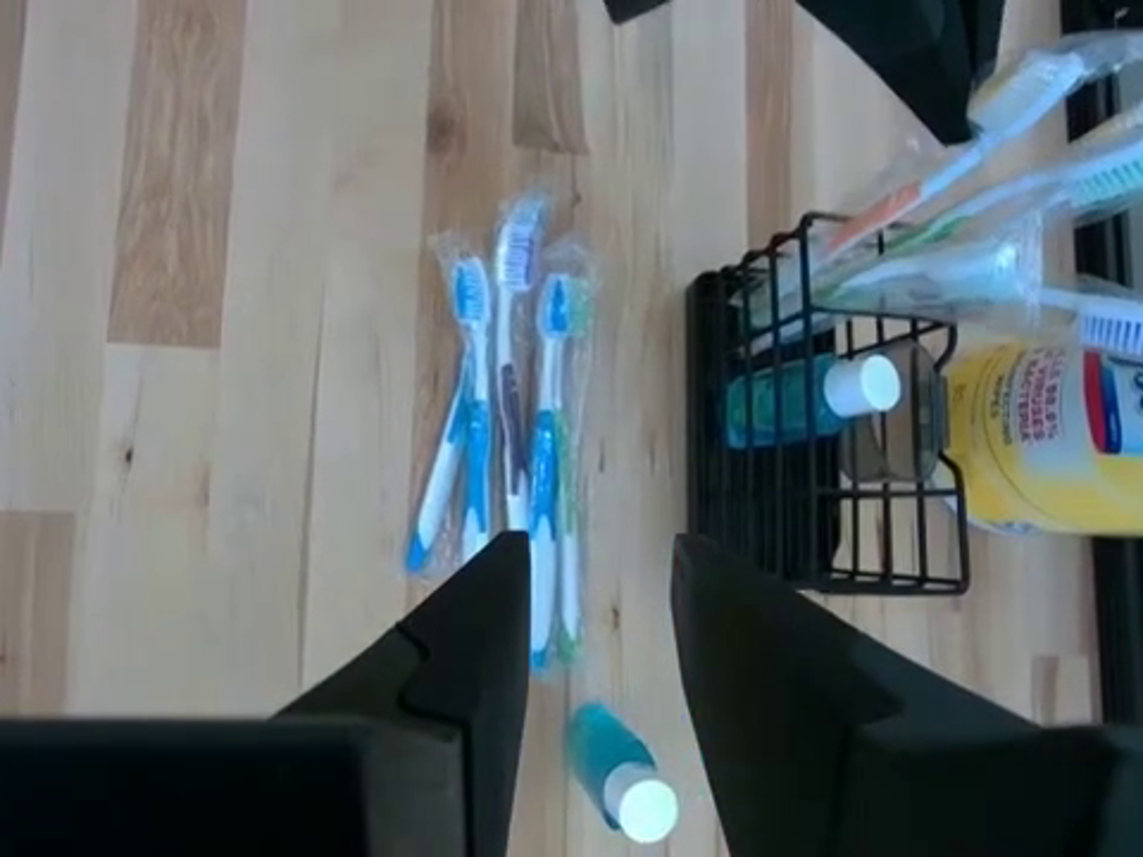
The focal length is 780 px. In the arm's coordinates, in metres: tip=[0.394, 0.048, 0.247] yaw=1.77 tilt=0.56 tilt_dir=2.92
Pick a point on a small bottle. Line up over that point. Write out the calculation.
Small bottle: pixel (632, 796)
Going straight down, the gripper lands at: (412, 551)
Error right in the picture ≈ 0.072 m
Error up in the picture ≈ -0.086 m
Picture right, in the arm's axes = (cos(yaw), sin(yaw)) = (cos(1.77), sin(1.77)) = (-0.198, 0.980)
Picture up, in the arm's axes = (-sin(yaw), cos(yaw)) = (-0.980, -0.198)
Move = error right × picture right + error up × picture up = 0.072 × (-0.198, 0.980) + (-0.086) × (-0.980, -0.198) = (0.070, 0.088) m
New position = tip + move = (0.394, 0.048) + (0.070, 0.088) = (0.464, 0.136) m
Length of the move = √(0.070² + 0.088²) = 0.112 m
Lined up to begin with (within 0.02 m)? 0.112 ≥ 0.02, so no
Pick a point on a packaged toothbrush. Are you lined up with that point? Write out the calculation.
Packaged toothbrush: pixel (451, 524)
Going straight down, the gripper lands at: (412, 551)
Error right in the picture ≈ 0.017 m
Error up in the picture ≈ 0.013 m
Picture right, in the arm's axes = (cos(yaw), sin(yaw)) = (cos(1.77), sin(1.77)) = (-0.198, 0.980)
Picture up, in the arm's axes = (-sin(yaw), cos(yaw)) = (-0.980, -0.198)
Move = error right × picture right + error up × picture up = 0.017 × (-0.198, 0.980) + 0.013 × (-0.980, -0.198) = (-0.016, 0.014) m
New position = tip + move = (0.394, 0.048) + (-0.016, 0.014) = (0.378, 0.062) m
Length of the move = √((-0.016)² + 0.014²) = 0.021 m
Lined up (within 0.02 m)? 0.021 ≥ 0.02, so no
